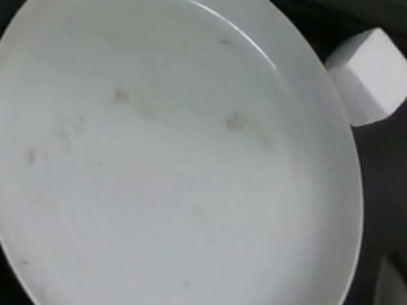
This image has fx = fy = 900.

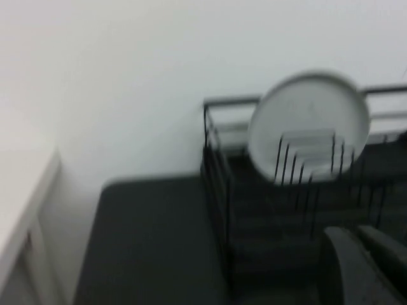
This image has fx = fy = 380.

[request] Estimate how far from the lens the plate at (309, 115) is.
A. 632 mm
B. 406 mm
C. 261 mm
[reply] A
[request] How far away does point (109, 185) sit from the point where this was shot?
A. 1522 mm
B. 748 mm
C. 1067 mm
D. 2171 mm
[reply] B
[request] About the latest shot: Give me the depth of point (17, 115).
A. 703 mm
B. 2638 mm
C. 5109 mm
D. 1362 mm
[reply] A
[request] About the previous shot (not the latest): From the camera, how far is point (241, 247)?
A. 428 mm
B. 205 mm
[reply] A
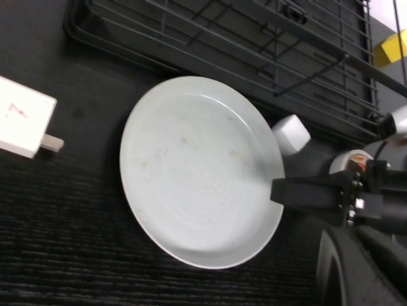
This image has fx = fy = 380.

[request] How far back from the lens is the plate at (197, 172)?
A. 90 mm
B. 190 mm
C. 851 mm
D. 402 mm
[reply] D
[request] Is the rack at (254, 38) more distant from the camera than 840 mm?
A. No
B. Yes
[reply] A
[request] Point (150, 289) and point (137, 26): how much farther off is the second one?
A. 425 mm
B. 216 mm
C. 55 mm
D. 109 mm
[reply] C
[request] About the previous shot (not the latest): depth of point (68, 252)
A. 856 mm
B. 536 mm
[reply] A
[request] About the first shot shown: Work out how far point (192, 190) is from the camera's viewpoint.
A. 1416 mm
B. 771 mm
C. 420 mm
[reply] C
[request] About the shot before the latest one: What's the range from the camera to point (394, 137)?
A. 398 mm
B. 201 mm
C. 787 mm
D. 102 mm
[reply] C
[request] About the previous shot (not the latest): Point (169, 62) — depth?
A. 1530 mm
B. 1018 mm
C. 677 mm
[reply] C
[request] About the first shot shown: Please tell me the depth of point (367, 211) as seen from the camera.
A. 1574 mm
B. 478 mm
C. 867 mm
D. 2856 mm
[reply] B
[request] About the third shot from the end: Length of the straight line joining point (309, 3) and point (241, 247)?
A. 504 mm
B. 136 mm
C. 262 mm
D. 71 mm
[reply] B
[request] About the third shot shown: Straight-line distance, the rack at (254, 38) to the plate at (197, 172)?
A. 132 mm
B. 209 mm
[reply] B
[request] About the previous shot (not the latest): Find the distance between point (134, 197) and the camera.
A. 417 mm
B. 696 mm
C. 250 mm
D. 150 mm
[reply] B
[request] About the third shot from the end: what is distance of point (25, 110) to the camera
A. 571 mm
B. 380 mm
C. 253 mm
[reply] B
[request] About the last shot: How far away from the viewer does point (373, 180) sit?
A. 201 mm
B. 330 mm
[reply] B
